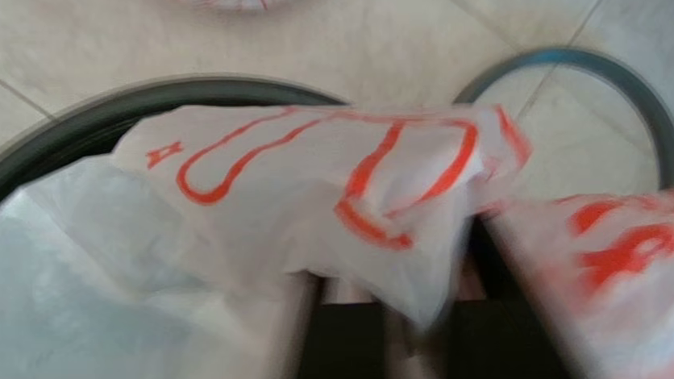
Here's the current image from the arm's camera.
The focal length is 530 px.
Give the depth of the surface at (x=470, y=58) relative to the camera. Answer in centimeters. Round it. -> Approximately 52 cm
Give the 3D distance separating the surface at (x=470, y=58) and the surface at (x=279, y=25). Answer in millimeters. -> Approximately 191 mm
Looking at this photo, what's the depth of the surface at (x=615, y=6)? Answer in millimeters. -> Approximately 538 mm
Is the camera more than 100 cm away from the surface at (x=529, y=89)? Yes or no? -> No
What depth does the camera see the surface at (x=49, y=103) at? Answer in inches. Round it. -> Approximately 19 in
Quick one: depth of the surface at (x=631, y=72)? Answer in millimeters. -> Approximately 545 mm
